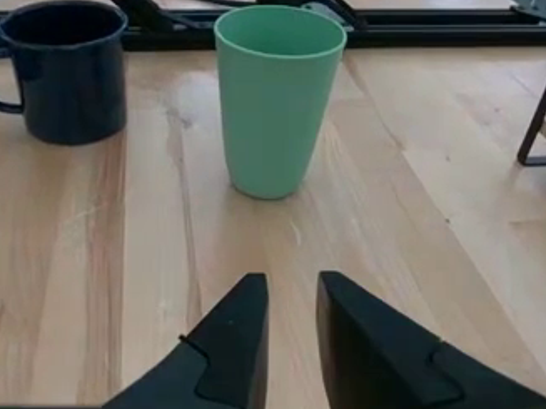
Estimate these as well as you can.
What sign is the black mug's horizontal offset from centre if rightward counts as positive, positive or negative?
[A] positive
[B] negative

[B] negative

Nudge the black mug a little rightward in the picture: are the green cup and the black mug then further apart or closer together?
[A] closer together
[B] further apart

[A] closer together

